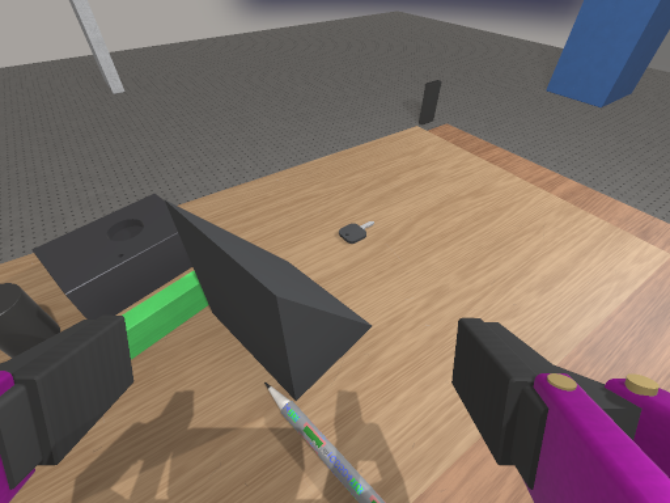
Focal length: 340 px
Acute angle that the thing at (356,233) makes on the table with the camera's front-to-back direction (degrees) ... 53 deg
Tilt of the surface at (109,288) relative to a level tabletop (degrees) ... 90 deg
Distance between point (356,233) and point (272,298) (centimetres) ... 21.3 cm
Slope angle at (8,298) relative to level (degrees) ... 1 deg
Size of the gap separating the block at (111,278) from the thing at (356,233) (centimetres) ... 13.8 cm
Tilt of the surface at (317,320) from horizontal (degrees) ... 90 deg
